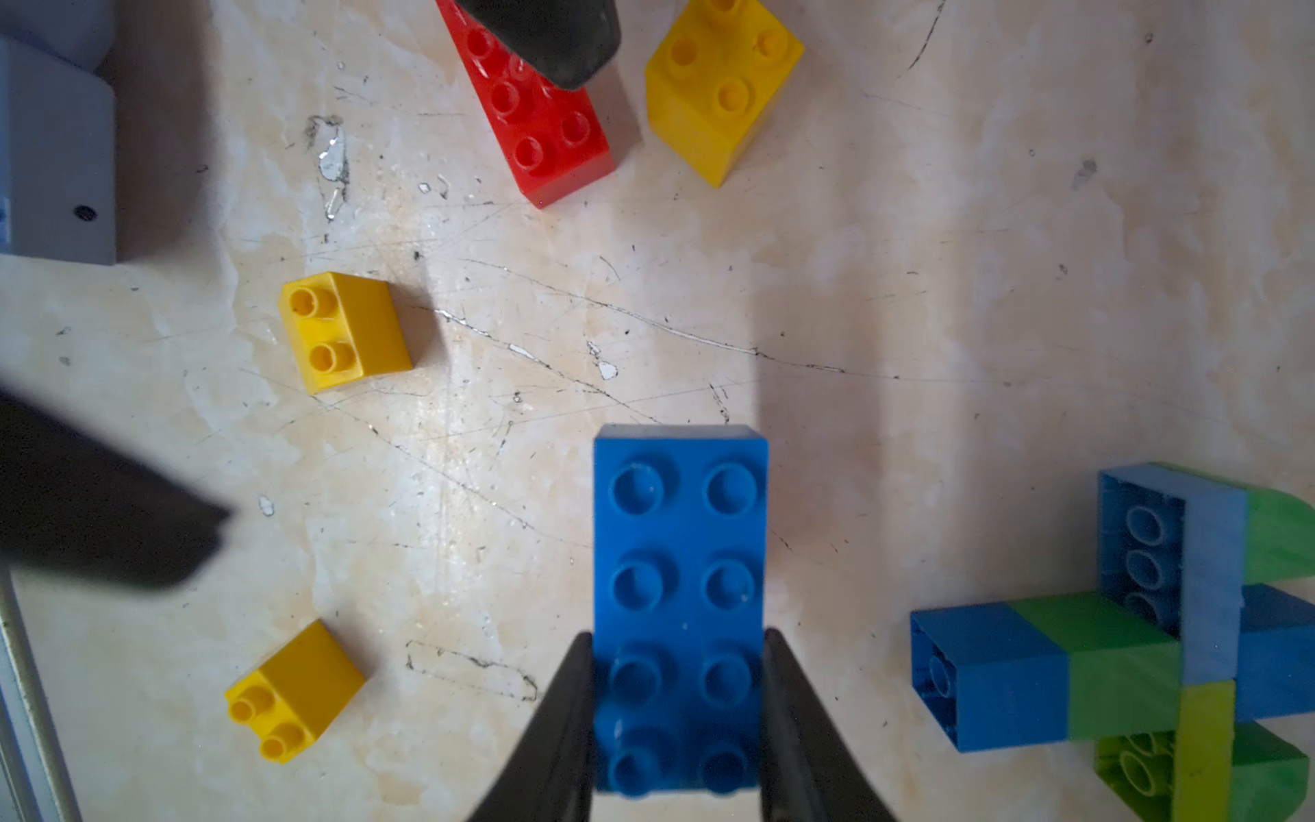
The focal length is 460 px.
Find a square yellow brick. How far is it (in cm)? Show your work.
Location: (719, 85)
Endpoints: (661, 43), (764, 111)
Size in pixels = √((764 - 661)² + (111 - 43)²) = 123 px
Actual size ≈ 3.2 cm
Depth = focal length · actual size / size in pixels = 460 · 3.2 / 123 = 12.0 cm
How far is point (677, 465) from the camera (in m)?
0.082
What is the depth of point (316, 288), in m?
0.139
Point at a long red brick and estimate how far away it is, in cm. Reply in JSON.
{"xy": [541, 122], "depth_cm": 14.4}
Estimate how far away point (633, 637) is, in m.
0.082
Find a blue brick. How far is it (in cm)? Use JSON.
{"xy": [679, 541], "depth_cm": 8.2}
